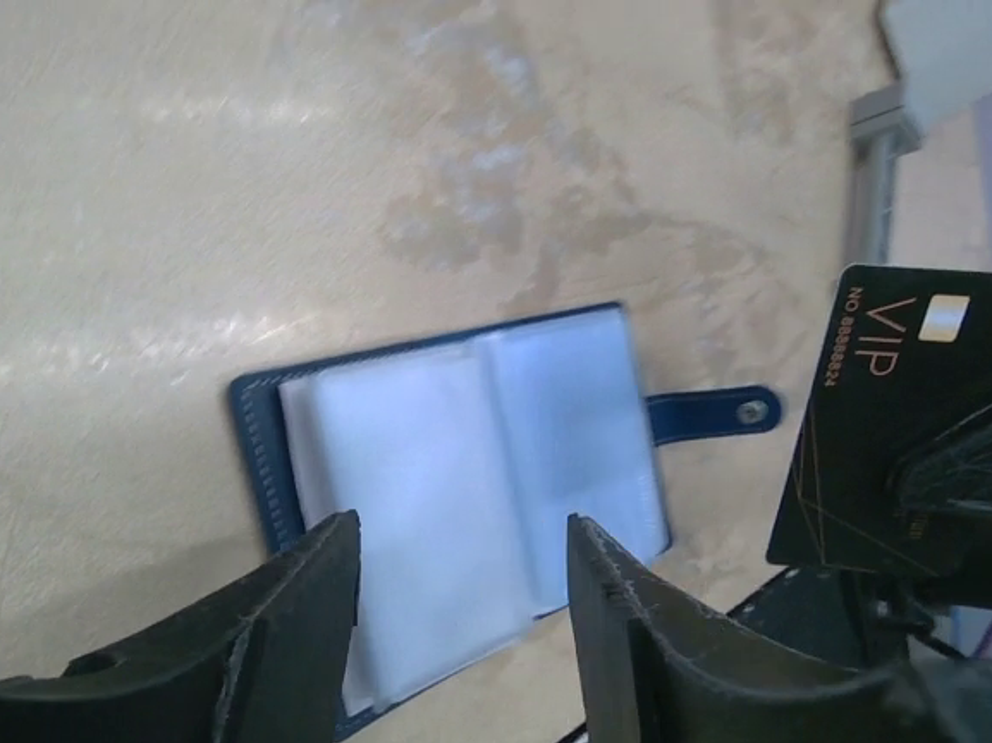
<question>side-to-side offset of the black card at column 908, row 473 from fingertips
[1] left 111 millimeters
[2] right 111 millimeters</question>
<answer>2</answer>
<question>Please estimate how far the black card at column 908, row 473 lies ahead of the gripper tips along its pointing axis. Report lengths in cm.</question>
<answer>1.9 centimeters</answer>
